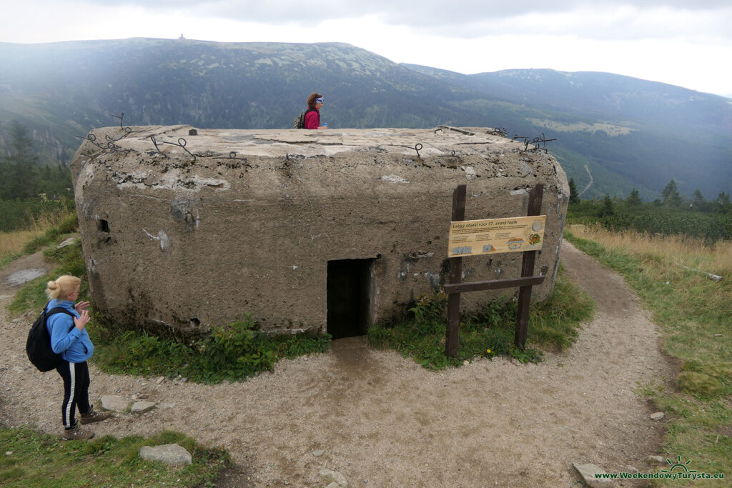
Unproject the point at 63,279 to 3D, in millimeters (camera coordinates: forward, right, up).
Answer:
(3840, -2669, -310)

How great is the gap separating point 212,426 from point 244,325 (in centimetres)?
129

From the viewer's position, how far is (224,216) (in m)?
5.14

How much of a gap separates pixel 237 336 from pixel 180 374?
81 cm

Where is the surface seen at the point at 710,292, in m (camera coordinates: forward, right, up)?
(7.85, 6.23, -0.88)

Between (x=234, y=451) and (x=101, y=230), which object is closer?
(x=234, y=451)

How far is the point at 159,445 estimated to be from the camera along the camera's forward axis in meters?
3.99

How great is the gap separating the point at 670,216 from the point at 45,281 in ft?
83.4

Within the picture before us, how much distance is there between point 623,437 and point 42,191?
33061mm

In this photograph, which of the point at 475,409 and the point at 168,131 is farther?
the point at 168,131

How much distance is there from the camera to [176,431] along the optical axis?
430 cm

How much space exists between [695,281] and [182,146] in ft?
30.4

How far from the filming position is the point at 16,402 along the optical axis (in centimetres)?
481

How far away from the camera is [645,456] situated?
4.19 m

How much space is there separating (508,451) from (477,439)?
1.01 ft

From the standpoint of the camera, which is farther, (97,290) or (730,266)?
(730,266)

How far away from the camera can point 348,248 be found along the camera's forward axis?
5582 mm

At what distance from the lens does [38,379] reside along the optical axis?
520cm

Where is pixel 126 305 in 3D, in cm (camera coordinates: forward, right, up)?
(562, -311, -80)

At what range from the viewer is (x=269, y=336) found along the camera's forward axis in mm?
5664

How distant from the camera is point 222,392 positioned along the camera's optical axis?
4953mm

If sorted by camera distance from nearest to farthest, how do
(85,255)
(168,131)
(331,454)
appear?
(331,454), (85,255), (168,131)

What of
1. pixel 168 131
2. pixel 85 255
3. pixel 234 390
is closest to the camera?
pixel 234 390
